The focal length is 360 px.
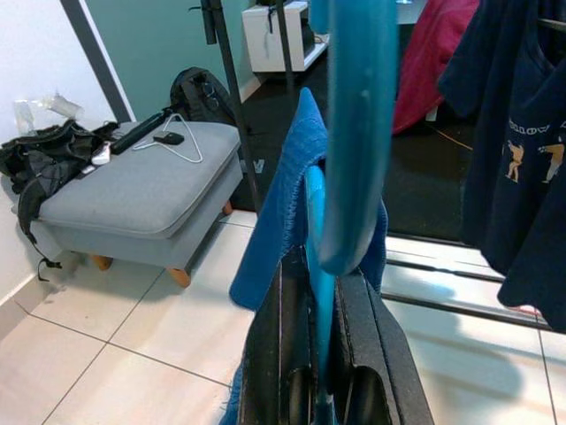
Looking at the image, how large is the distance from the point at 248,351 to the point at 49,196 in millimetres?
1163

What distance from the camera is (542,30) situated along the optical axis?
46.4 centimetres

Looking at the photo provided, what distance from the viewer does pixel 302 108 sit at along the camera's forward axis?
0.470 ft

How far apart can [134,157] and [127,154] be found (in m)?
0.041

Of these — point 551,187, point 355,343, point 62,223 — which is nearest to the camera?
point 355,343

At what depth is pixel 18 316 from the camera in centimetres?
116.6

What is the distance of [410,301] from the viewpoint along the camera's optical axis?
892mm

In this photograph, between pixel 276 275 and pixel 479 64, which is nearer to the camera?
pixel 276 275

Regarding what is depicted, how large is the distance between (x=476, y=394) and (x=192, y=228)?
0.828m

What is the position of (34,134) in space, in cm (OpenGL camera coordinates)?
(-73.6, 21.9, -105.4)

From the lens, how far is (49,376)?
1.007 m

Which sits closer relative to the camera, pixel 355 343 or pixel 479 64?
pixel 355 343

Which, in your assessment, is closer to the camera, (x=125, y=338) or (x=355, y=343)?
(x=355, y=343)

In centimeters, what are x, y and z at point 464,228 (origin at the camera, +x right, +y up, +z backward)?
(36.7, -4.1, -72.3)

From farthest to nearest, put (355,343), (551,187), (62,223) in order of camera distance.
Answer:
1. (62,223)
2. (551,187)
3. (355,343)

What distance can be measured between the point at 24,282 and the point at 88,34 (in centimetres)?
87.7

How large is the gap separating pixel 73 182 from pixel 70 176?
0.078ft

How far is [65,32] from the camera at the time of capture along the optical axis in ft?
3.890

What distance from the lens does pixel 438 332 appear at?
3.084 feet

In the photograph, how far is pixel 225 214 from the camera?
1.442 m

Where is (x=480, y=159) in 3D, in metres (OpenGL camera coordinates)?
(0.344, 0.085, -0.623)

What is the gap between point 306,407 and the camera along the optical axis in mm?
63

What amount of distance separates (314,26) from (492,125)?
0.582 m
